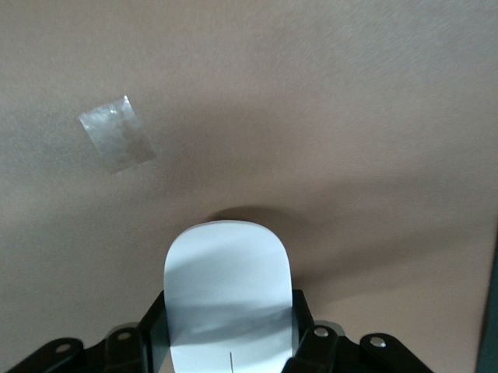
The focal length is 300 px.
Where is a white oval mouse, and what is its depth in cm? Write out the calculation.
Position in the image: (229, 287)
Edge pixels: (165, 296), (291, 296)
Size in pixels = 291 - 165 = 126 px
Real size ~ 5.8 cm
Depth = focal length * real size / size in pixels = 300 * 5.8 / 126 = 13.8 cm
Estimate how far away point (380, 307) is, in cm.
16.4
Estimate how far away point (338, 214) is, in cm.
14.7
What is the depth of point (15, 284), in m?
0.16
